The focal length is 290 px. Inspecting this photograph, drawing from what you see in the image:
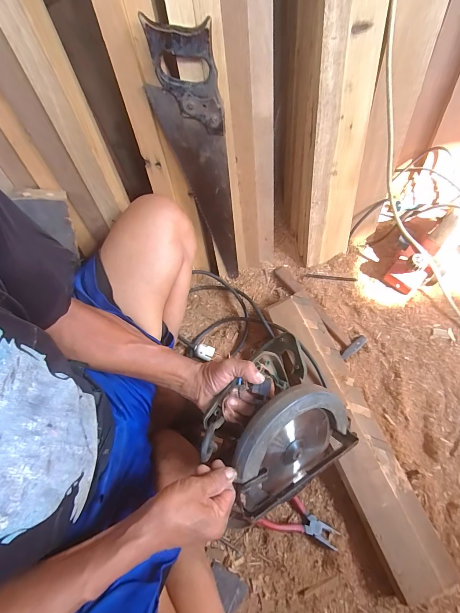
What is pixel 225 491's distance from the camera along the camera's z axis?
1.233 ft

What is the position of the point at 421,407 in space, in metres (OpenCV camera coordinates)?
(0.436, 0.230, 0.643)

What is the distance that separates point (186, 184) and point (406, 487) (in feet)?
2.396

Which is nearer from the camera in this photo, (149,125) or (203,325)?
(149,125)

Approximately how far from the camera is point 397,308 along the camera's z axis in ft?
2.385

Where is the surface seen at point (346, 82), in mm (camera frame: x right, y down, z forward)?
(209, -399, 529)

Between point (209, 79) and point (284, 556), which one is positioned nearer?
point (209, 79)

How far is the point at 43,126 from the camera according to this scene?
44.3cm

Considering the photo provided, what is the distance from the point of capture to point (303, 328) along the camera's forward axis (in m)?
0.675

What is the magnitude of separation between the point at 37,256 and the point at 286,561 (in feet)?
2.215

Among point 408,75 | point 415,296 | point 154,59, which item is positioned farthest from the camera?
point 415,296

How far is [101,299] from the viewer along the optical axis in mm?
476

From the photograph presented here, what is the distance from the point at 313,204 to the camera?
2.212 feet

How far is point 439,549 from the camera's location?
0.502 m

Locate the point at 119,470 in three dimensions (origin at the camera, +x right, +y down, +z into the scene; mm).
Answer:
(-153, 230, 413)

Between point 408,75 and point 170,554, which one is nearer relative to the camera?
point 170,554

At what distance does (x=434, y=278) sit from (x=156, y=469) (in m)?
0.777

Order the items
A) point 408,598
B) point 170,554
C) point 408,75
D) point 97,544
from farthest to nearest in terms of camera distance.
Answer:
point 408,75 → point 408,598 → point 170,554 → point 97,544

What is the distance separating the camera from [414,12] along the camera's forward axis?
0.521 m

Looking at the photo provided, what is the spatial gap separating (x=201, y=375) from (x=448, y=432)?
57.2cm

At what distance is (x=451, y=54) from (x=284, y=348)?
0.911 m

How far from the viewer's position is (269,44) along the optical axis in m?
0.445

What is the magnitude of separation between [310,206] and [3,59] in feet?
1.823
